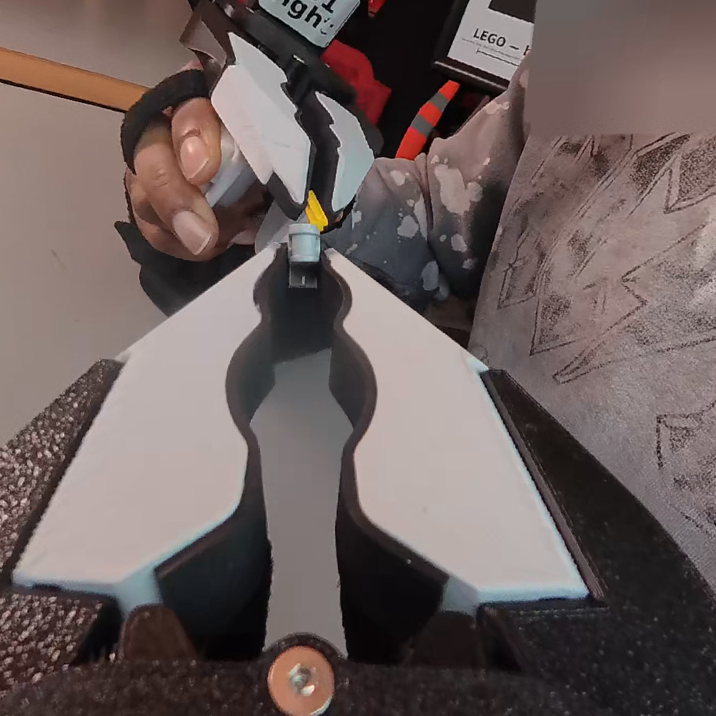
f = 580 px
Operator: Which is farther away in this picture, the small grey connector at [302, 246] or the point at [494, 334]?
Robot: The point at [494, 334].
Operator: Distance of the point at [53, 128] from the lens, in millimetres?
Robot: 497 millimetres.
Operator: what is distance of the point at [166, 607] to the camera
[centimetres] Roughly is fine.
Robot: 7 centimetres.
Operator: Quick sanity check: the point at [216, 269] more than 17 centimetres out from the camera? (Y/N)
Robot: Y.
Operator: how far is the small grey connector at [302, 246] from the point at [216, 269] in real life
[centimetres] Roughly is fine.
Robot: 23 centimetres.
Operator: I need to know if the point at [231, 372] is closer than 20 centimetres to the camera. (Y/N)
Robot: Y.
